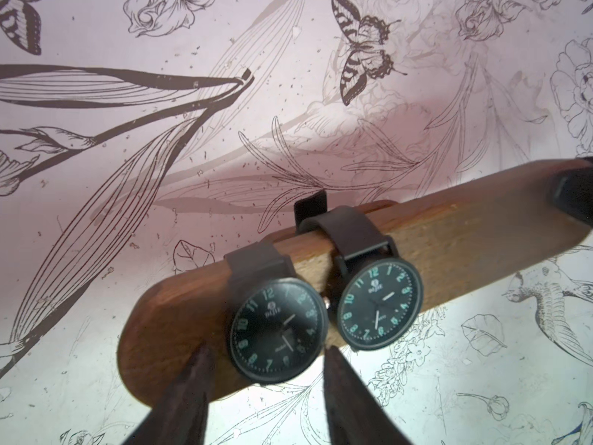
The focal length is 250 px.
In this image, the depth of the stand at (463,231) is roughly 129 millimetres.
Straight-line distance, pixel (46,188) to the stand at (463,231): 244 millimetres.
Pixel (298,430) lies at a distance from pixel (458,166) of about 244 millimetres.
The vector from pixel (503,371) to pixel (462,254) has a length of 186 millimetres.
From the lens, pixel (462,254) is about 132 millimetres away.
